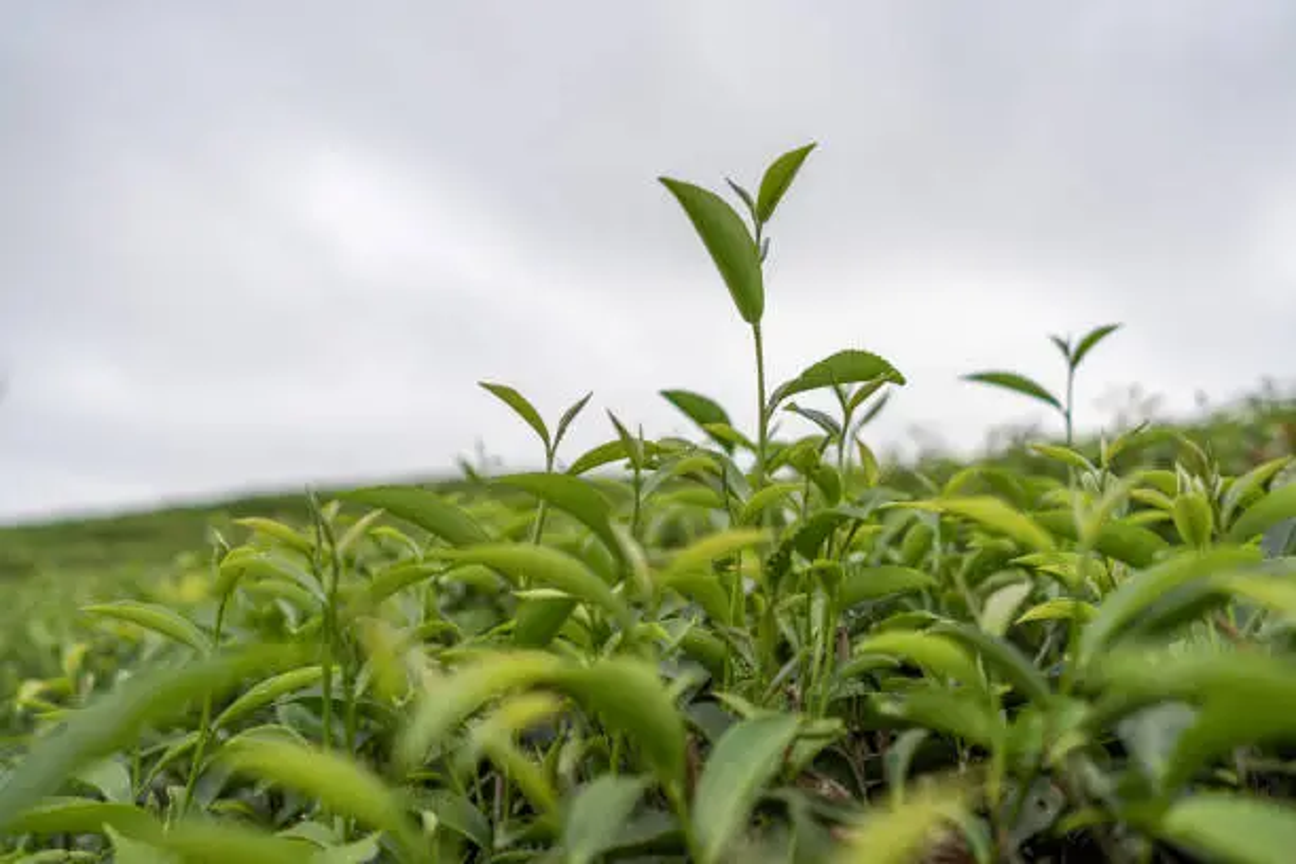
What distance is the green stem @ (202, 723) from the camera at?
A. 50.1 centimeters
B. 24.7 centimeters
A. 50.1 centimeters
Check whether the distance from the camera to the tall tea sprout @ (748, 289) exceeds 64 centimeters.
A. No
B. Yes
A. No
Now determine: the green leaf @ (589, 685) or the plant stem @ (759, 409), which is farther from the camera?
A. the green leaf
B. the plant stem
B. the plant stem
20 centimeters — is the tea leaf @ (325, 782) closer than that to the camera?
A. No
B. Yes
A. No
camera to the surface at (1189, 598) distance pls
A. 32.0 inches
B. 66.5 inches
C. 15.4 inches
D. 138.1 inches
C. 15.4 inches
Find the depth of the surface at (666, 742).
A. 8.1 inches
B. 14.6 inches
B. 14.6 inches
